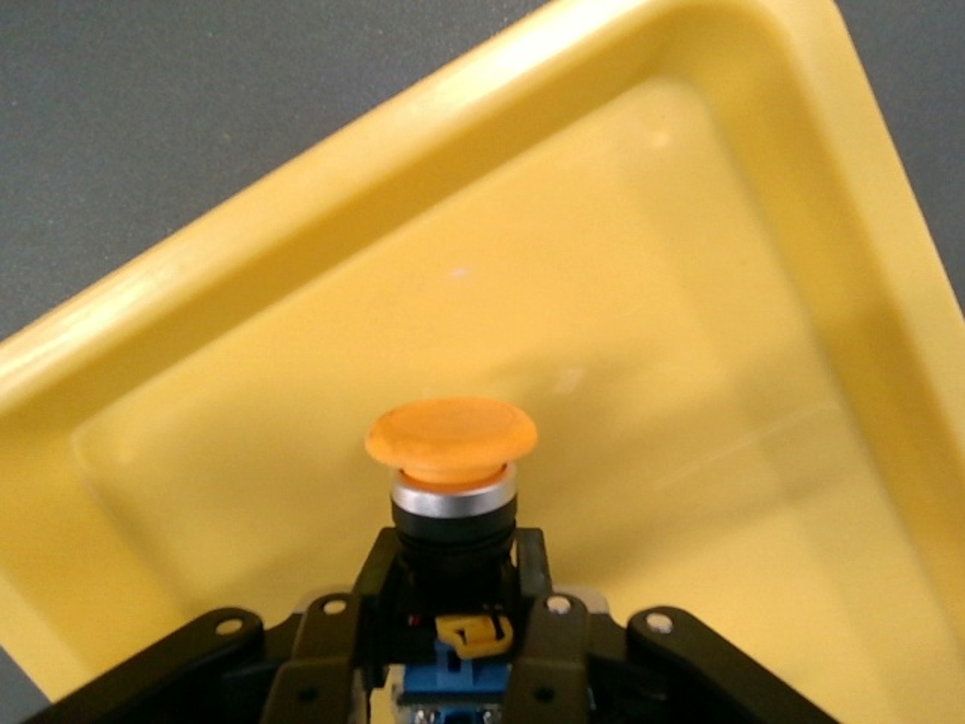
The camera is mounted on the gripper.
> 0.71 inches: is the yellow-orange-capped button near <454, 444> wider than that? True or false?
true
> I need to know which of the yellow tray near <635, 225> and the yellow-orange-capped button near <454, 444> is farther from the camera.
the yellow tray
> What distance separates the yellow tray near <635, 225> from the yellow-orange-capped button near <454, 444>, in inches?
3 inches
